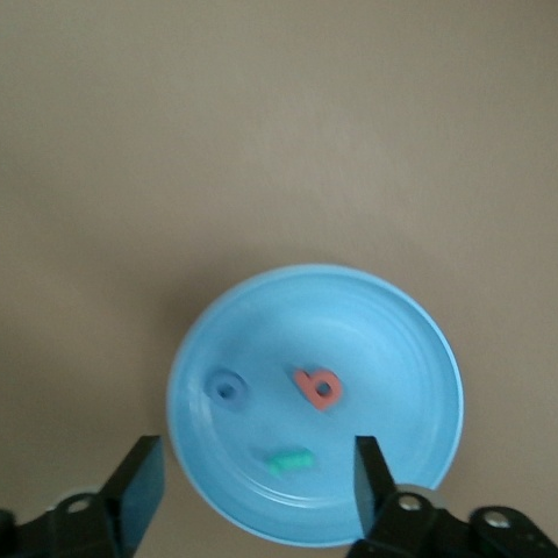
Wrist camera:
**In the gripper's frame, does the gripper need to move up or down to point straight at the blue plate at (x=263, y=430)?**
down

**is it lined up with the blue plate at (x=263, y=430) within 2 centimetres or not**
no

